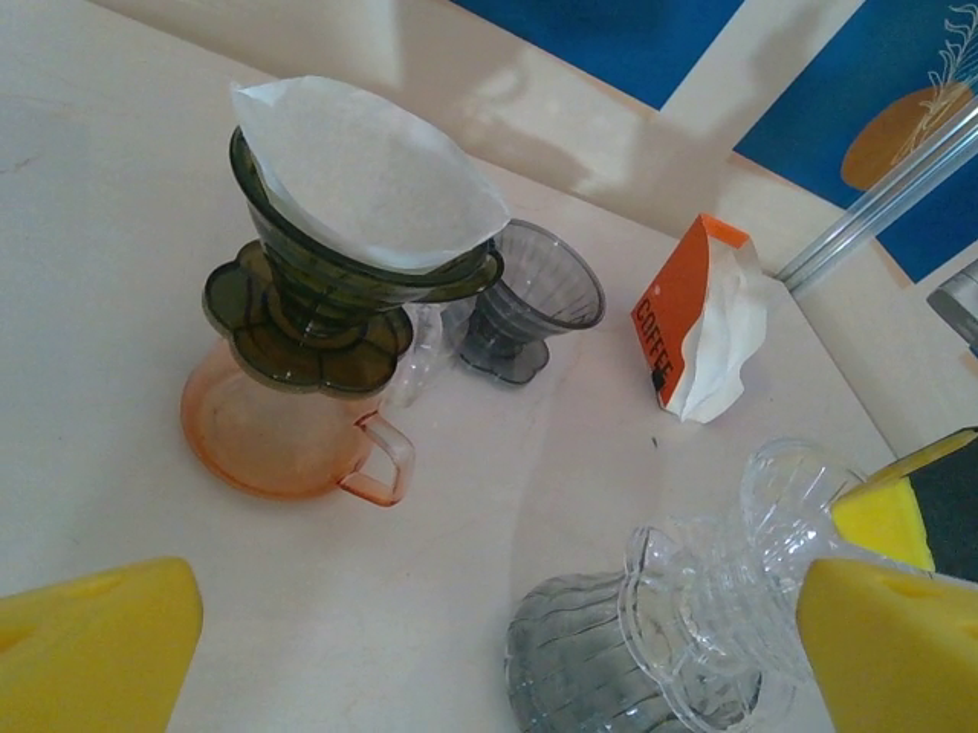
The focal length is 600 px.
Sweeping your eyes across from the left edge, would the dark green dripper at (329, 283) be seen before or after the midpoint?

Before

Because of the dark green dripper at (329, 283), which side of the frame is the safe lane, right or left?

Right

